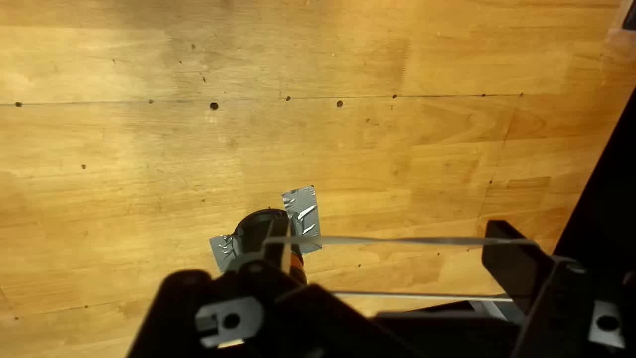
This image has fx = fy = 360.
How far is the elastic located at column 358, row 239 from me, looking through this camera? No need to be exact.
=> Roughly 0.59 m
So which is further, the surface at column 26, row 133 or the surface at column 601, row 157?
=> The surface at column 601, row 157
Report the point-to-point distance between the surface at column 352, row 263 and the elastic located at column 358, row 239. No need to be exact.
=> Roughly 0.07 m
